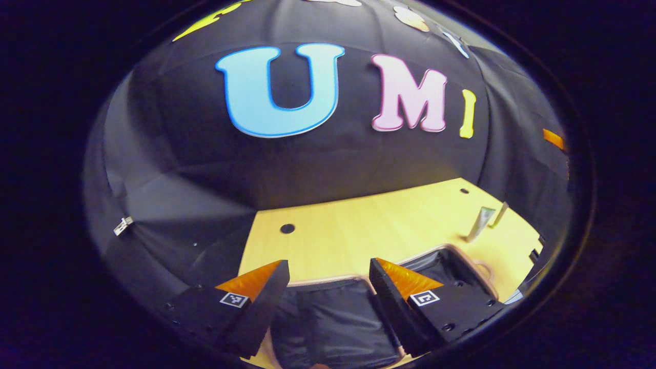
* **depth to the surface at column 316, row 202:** 60 centimetres
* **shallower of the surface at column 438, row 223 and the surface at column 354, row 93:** the surface at column 354, row 93
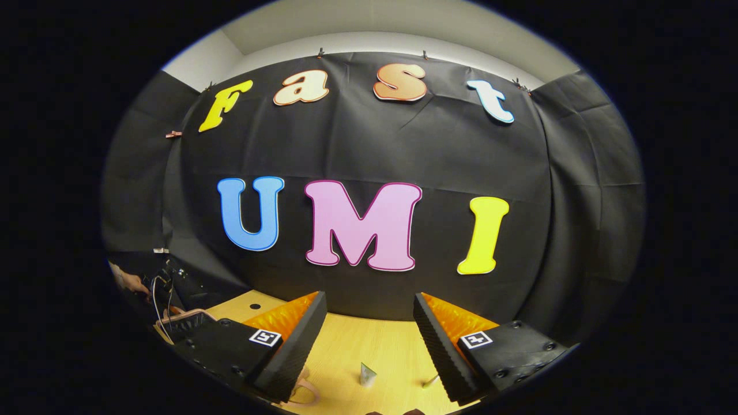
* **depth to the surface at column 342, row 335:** 46 centimetres
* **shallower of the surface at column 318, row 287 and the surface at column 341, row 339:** the surface at column 341, row 339
